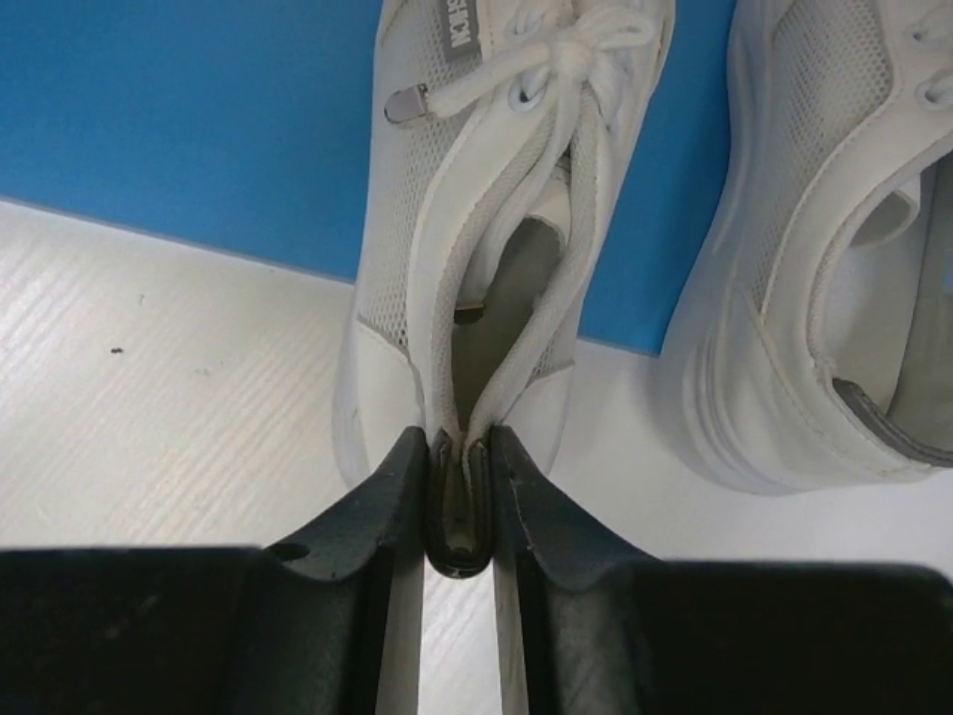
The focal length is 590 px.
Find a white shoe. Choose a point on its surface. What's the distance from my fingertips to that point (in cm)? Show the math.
Where the fingertips would meet: pixel (461, 441), depth ~ 14.9 cm
White shoe: pixel (511, 103), depth ~ 13.4 cm
Forward = object depth - fingertip depth = 13.4 - 14.9 = -1.5 cm
Right of the fingertips ~ 1.2 cm
Down from the fingertips ~ -8.0 cm
Distance = sqrt(forward**2 + right**2 + down**2) = sqrt((-1.5)**2 + 1.2**2 + (-8.0)**2) = 8.2 cm
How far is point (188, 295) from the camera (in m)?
0.199
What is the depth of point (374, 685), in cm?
6.1
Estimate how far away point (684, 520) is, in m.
0.227
